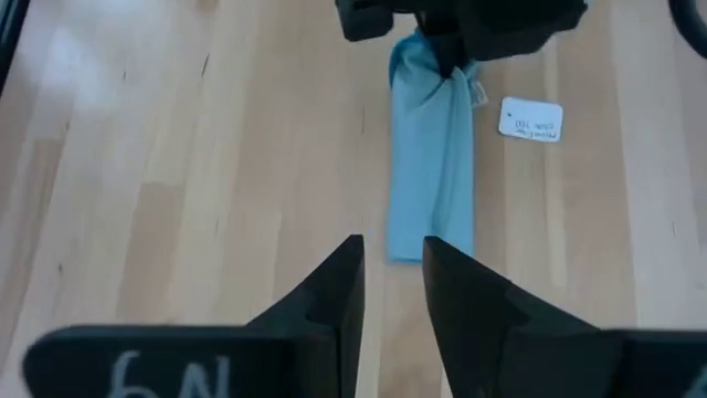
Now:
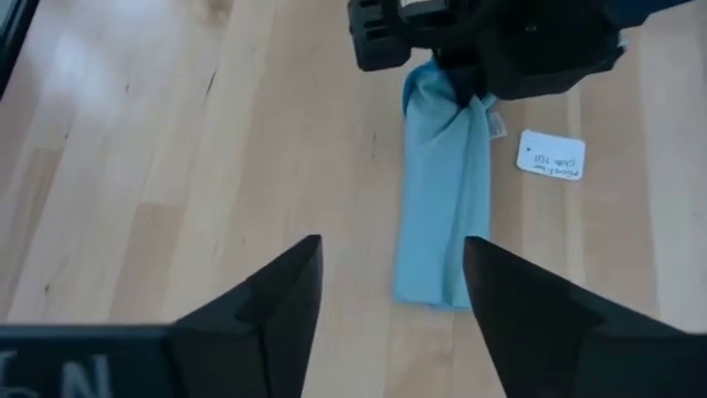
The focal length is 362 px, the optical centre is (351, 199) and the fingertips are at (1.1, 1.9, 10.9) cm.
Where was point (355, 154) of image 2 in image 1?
[345, 128]
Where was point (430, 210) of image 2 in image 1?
[417, 177]
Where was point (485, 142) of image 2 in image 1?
[467, 111]
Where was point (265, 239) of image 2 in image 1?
[263, 214]
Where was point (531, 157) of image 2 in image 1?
[512, 122]
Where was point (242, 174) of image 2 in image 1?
[239, 154]
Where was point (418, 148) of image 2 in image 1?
[404, 119]
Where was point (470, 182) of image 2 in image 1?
[453, 151]
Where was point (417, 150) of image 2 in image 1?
[403, 122]
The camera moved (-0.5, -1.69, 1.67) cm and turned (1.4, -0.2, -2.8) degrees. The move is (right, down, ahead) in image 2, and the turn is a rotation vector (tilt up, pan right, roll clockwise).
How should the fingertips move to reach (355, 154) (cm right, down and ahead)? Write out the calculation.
Same point in image 1: (345, 128)
Lens distortion: small
Corrected for the turn = (345, 128) rotated by (-1.4, 0.2, 2.8) degrees = (350, 137)
Shift in y = 137 − 154 = -17 px
Pixels from centre = 137 − 199 = -62 px
Depth = (focal length × move down − pixels from centre × move ahead) / shift = (362 × (-1.69) − (-62) × 1.67) / (-17) = (-611.78 − (-103.54)) / (-17) = -508.24 / (-17) = 29.9 cm
Right of the camera = (x − centre x) × depth / focal length = (355 − 351) × 29.9 / 362 = 0.3 cm
Down from the camera = (y − centre y) × depth / focal length = (154 − 199) × 29.9 / 362 = -3.7 cm
Offset = (right, down, depth) − fingertips = (0.3, -3.7, 29.9) − (1.1, 1.9, 10.9) = (-0.8, -5.6, 19.0) cm
Between the fingers? no
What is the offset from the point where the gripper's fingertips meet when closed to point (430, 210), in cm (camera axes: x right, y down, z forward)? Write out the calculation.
Same point in image 1: (417, 177)
Lens distortion: small
Corrected for the turn = (417, 177) rotated by (-1.4, 0.2, 2.8) degrees = (419, 189)
Shift in y = 189 − 210 = -21 px
Pixels from centre = 189 − 199 = -10 px
Depth = (focal length × move down − pixels from centre × move ahead) / shift = (362 × (-1.69) − (-10) × 1.67) / (-21) = (-611.78 − (-16.7)) / (-21) = -595.08 / (-21) = 28.3 cm
Right of the camera = (x − centre x) × depth / focal length = (430 − 351) × 28.3 / 362 = 6.2 cm
Down from the camera = (y − centre y) × depth / focal length = (210 − 199) × 28.3 / 362 = 0.9 cm
Offset = (right, down, depth) − fingertips = (6.2, 0.9, 28.3) − (1.1, 1.9, 10.9) = (5.1, -1.0, 17.4) cm
Between the fingers? no
